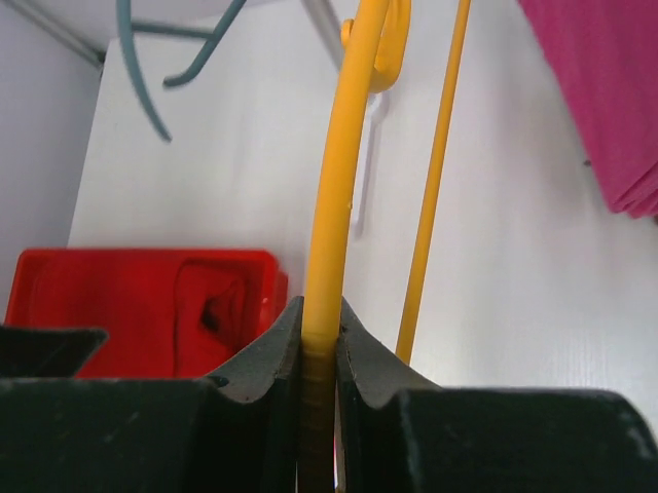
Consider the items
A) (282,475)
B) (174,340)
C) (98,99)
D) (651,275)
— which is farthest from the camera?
(98,99)

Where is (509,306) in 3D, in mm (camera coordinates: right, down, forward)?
(196, 62, 436)

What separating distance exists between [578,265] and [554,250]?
2.7cm

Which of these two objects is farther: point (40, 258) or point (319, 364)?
point (40, 258)

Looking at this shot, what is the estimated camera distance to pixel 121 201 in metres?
0.665

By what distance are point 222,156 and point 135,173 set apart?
172mm

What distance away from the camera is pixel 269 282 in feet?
1.491

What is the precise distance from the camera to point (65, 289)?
1.610 feet

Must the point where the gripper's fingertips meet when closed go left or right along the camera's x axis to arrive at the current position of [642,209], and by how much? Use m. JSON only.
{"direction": "right", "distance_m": 0.272}

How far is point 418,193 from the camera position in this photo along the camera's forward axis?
0.496m

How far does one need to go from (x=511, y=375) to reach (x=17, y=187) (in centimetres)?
79.5

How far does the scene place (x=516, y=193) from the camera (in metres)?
0.458

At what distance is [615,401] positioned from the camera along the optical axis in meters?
0.034

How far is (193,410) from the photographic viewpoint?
0.034m

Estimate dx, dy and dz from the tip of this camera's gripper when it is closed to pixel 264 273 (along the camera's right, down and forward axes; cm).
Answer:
(-6.9, 0.7, 30.9)

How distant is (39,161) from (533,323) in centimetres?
81.2

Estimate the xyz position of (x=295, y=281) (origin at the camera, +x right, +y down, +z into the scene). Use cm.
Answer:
(-4.4, 4.2, 52.8)

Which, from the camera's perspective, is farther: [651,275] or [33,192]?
[33,192]

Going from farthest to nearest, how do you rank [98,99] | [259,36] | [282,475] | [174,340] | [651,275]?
[98,99] > [259,36] > [174,340] > [651,275] > [282,475]

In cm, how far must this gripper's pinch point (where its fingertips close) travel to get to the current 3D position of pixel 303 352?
4.7

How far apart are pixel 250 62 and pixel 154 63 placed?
0.668 feet

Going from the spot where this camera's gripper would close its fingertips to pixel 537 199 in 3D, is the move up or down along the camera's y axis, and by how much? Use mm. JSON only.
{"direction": "up", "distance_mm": 77}

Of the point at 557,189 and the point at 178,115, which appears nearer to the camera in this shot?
the point at 557,189

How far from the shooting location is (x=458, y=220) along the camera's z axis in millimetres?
474

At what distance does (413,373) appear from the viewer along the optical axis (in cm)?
8.1

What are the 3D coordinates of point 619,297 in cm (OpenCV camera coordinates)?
(29.4, 4.8, 40.3)

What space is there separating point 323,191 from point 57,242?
791mm
